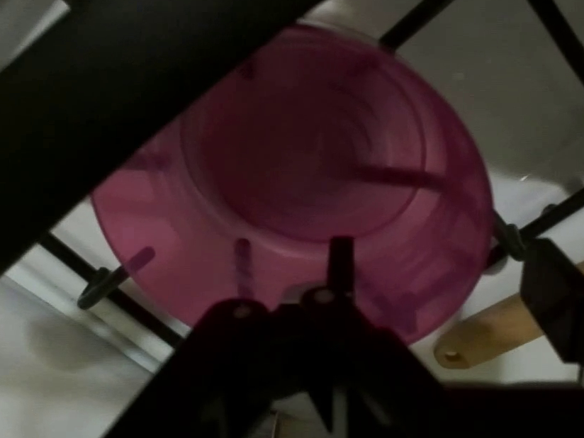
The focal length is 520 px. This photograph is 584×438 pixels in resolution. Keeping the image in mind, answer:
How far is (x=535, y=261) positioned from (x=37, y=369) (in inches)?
9.73

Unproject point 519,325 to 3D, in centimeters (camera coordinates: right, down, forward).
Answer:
(10.9, 5.1, 24.1)

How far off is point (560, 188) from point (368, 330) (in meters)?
0.162

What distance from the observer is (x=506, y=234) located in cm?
22.1

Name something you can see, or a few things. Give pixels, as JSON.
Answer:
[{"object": "purple bowl", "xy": [310, 167]}]

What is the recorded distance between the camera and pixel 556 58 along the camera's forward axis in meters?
0.196

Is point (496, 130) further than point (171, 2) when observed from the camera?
Yes

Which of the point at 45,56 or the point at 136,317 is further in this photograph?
the point at 136,317

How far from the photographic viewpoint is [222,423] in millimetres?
97

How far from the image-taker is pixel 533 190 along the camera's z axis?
0.735ft

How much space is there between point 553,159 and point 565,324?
0.108 m

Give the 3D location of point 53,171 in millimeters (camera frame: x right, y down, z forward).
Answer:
(-48, -10, 110)

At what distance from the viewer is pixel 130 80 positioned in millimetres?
106

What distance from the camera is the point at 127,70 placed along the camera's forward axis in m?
0.106

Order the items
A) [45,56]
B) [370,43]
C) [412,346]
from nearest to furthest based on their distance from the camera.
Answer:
1. [45,56]
2. [370,43]
3. [412,346]

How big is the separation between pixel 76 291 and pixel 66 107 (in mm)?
187

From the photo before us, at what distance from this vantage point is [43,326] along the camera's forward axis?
0.931ft

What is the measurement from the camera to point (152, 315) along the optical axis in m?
0.279
